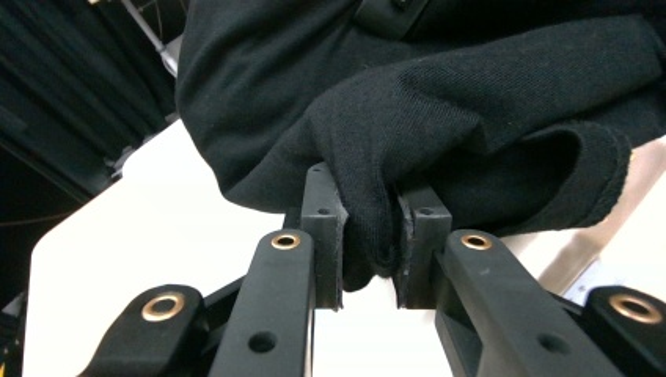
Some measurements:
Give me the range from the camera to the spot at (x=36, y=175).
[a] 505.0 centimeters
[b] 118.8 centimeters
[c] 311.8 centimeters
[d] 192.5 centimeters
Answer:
[b] 118.8 centimeters
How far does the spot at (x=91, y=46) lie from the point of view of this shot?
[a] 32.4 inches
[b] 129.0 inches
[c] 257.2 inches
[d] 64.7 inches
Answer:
[d] 64.7 inches
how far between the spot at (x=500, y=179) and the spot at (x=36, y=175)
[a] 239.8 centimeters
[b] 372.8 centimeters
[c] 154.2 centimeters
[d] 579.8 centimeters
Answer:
[c] 154.2 centimeters
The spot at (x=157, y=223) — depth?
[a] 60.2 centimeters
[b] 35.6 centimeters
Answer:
[b] 35.6 centimeters
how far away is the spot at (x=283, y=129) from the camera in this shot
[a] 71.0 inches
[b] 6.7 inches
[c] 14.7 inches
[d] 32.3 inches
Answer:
[b] 6.7 inches
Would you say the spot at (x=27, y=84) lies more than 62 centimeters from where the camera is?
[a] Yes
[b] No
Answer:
[a] Yes
